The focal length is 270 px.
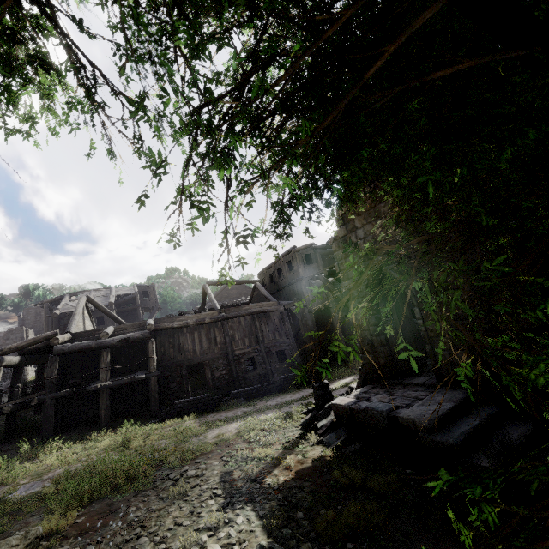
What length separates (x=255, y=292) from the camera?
87.1 feet

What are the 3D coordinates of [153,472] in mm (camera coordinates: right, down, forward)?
(-3494, 5732, 7957)

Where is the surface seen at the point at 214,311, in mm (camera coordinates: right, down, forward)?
(-4283, 2681, 19719)

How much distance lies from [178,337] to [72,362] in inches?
233

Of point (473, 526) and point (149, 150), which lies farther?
point (473, 526)

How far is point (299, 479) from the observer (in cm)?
653

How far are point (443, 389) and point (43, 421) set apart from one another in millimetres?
16956

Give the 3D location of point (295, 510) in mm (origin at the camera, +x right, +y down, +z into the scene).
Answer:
(416, 4675, 5430)

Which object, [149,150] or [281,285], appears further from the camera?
[281,285]

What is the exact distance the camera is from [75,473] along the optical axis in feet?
27.4

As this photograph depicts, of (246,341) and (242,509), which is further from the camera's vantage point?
(246,341)

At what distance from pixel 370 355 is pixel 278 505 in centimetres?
619

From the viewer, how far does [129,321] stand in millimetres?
33688

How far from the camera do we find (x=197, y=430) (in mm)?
10531

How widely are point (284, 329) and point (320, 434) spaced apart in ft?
41.5

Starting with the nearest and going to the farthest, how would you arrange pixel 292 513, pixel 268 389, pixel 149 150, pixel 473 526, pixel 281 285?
pixel 149 150, pixel 473 526, pixel 292 513, pixel 268 389, pixel 281 285

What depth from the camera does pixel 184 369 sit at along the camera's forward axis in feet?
58.3

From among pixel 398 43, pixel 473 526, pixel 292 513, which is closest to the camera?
pixel 398 43

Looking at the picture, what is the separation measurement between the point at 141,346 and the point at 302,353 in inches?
639

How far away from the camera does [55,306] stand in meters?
34.8

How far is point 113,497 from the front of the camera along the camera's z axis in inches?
270

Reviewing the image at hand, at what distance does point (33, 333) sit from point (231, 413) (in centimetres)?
4597

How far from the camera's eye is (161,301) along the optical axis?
173 ft
